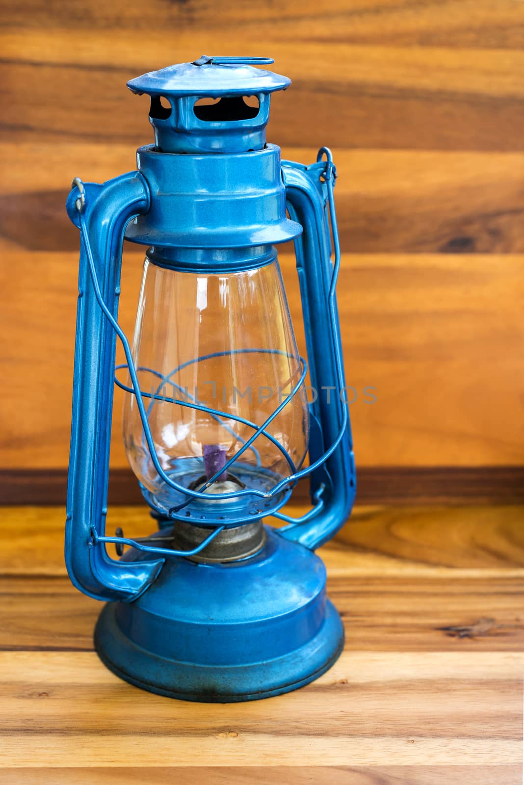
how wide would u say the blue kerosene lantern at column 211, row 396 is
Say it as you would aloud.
eleven centimetres
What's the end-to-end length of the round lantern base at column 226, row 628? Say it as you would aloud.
ten centimetres
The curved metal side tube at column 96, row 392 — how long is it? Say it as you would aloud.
sixteen centimetres
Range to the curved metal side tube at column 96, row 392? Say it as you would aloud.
fifty-four centimetres
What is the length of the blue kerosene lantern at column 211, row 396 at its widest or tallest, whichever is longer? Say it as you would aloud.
twenty-five centimetres
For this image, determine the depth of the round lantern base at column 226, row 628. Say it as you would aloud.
fifty-seven centimetres
